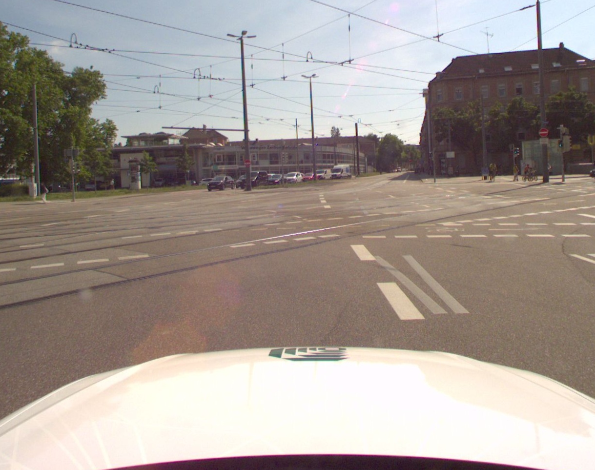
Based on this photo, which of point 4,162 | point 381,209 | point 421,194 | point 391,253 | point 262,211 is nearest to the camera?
point 391,253

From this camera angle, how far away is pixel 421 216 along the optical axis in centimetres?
1370

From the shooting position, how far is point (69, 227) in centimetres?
1545

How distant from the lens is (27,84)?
50.2 metres

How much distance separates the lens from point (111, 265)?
8.16 m

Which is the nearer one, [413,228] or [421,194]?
[413,228]

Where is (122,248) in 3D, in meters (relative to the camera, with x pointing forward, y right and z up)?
(9.94, -3.61, -0.25)

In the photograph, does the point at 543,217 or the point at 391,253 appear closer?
the point at 391,253

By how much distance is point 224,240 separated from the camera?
10498mm

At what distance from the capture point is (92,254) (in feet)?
31.2

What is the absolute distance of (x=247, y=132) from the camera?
41.1m

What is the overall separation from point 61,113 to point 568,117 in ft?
208

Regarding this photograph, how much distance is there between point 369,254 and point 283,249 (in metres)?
1.69

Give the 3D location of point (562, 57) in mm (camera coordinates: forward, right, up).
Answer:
(70833, 41551, 27339)

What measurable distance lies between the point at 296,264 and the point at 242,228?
5770 millimetres

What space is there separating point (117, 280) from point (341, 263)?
332 cm

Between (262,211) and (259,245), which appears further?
(262,211)

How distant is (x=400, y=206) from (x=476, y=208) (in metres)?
2.95

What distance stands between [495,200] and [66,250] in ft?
52.1

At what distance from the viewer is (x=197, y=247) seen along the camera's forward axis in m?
9.80

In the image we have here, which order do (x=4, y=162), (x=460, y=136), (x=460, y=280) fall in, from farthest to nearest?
(x=460, y=136) → (x=4, y=162) → (x=460, y=280)

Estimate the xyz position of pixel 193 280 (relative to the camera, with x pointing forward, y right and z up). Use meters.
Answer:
(6.72, -1.44, -0.59)

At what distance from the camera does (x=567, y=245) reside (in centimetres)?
878
